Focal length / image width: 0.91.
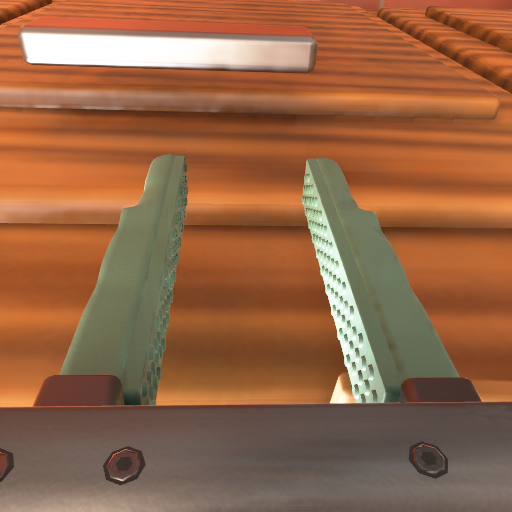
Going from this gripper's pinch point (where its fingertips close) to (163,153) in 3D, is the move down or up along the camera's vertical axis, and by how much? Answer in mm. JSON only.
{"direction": "up", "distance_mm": 28}

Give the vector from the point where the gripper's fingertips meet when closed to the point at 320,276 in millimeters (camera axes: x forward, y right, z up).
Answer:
(27, 30, -36)

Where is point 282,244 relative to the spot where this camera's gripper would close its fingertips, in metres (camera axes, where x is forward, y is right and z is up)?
(0.046, 0.016, -0.022)

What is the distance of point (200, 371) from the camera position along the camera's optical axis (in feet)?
0.488

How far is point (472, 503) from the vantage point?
54 millimetres

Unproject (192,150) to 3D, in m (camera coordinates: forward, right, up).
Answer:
(0.258, -0.035, 0.058)

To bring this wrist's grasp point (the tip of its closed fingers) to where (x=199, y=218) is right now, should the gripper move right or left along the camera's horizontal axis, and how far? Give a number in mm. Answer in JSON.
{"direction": "left", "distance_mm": 23}

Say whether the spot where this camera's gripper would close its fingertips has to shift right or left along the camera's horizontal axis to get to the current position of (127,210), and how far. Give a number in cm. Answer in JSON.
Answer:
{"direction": "left", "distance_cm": 3.1}

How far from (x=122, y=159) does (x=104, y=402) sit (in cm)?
19.3

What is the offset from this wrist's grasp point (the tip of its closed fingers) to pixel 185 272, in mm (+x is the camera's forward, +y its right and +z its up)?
(25, -25, -34)

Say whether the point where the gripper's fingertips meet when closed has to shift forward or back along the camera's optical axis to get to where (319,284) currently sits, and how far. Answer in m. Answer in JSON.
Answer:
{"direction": "forward", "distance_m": 0.022}

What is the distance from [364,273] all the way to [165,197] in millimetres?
61

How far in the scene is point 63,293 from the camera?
0.582ft

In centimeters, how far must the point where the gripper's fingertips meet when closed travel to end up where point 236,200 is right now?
5.3

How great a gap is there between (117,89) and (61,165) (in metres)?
0.092

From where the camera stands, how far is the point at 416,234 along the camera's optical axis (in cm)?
22.4

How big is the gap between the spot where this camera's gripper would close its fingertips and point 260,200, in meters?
0.054

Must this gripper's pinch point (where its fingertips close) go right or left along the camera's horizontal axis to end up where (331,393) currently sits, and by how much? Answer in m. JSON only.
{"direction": "right", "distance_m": 0.027}

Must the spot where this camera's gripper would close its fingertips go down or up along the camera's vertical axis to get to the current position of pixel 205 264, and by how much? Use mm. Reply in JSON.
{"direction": "down", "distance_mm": 31}

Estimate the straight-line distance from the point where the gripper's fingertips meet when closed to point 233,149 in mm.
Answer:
102
